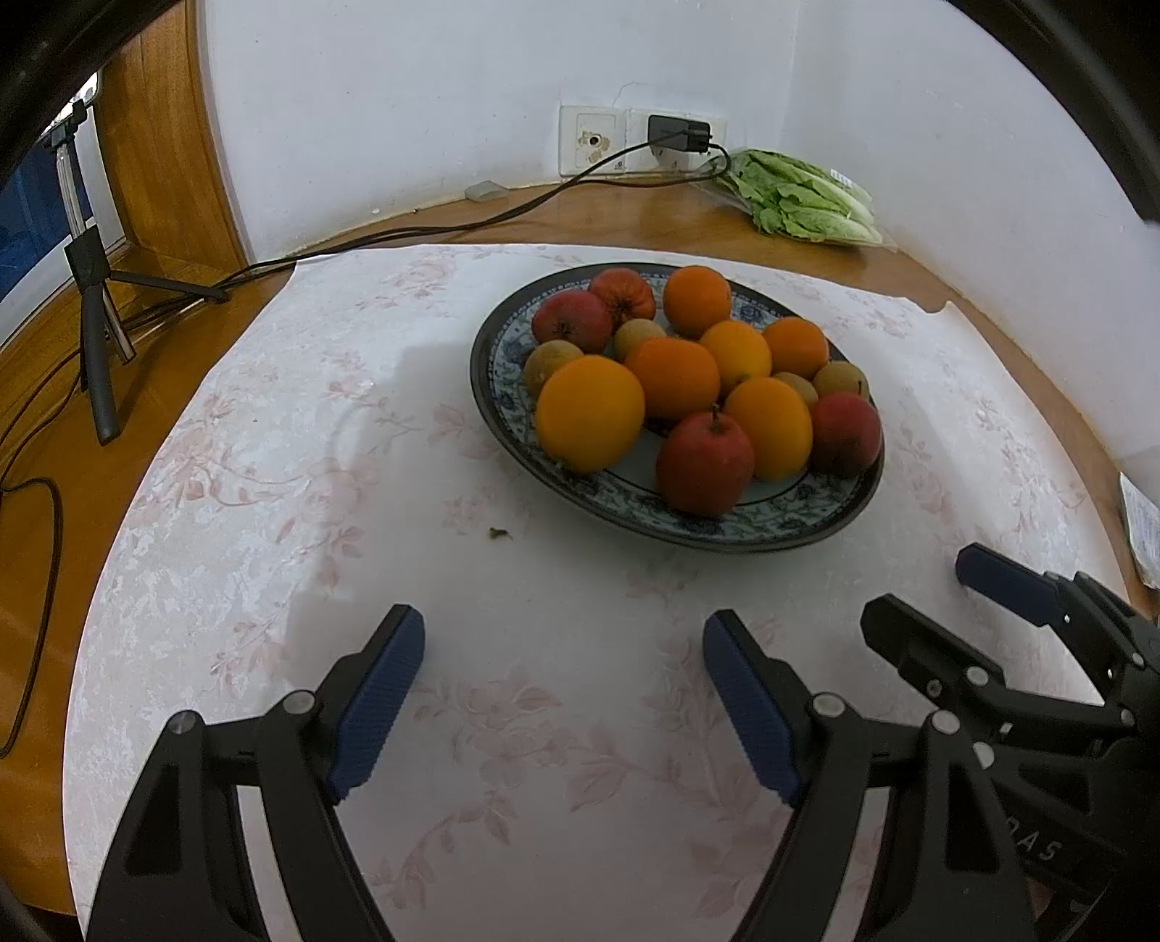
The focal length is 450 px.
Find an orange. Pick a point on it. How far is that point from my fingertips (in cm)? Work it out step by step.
Where the fingertips would meet: at (561, 611), depth ≈ 13.1 cm
Orange: at (589, 410), depth ≈ 12.8 cm
Ahead = object depth − fingertip depth = 12.8 − 13.1 = -0.3 cm
Right of the fingertips ≈ 0.8 cm
Down from the fingertips ≈ -5.9 cm
Straight-line distance = √(ahead² + right² + down²) = √((-0.3)² + 0.8² + (-5.9)²) = 6.0 cm
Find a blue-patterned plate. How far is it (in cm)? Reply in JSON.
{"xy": [799, 511], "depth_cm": 13.7}
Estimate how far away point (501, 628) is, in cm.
12.2
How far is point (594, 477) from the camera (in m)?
0.14
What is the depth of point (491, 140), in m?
0.33
